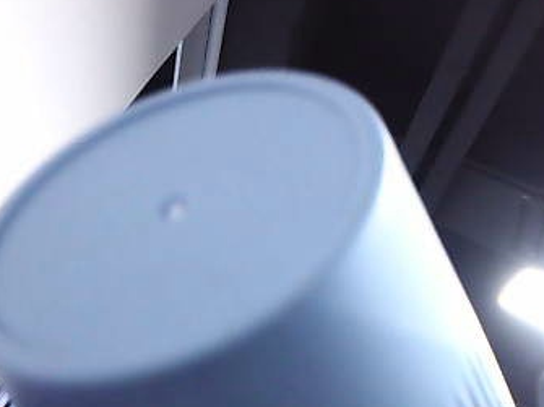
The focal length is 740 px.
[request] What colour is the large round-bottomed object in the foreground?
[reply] It is light blue.
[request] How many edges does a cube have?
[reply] A cube has 12 edges.
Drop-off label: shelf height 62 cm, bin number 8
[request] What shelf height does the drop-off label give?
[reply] 62 cm
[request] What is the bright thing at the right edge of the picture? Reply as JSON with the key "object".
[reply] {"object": "light"}
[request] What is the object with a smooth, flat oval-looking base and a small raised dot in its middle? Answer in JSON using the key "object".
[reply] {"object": "cup"}
[request] How far off is the point at (181, 166) from whoever took this picture? A rough figure will do. Reply in plain English.
[reply] About 0.10 m.
